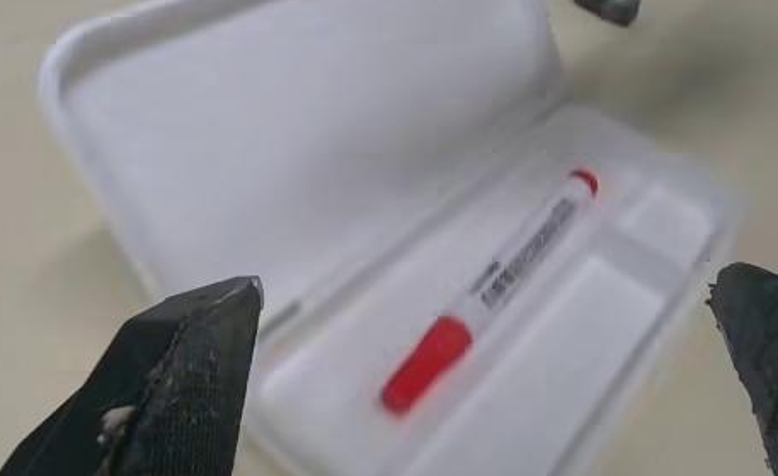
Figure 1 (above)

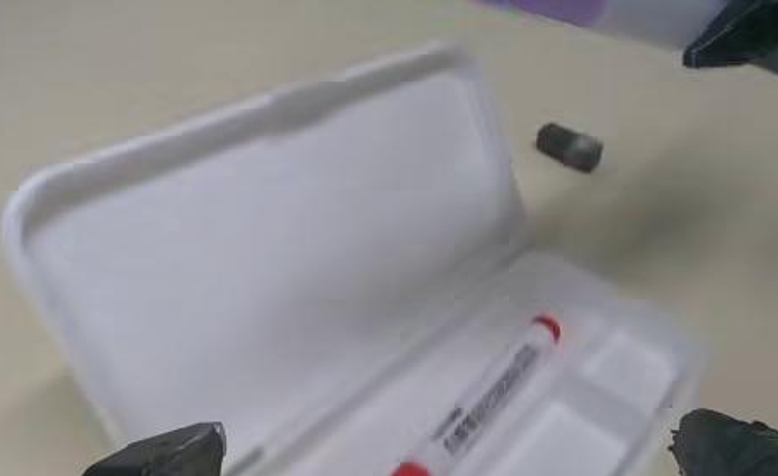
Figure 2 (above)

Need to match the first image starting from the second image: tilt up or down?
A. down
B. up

A

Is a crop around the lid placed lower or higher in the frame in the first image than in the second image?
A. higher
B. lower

A

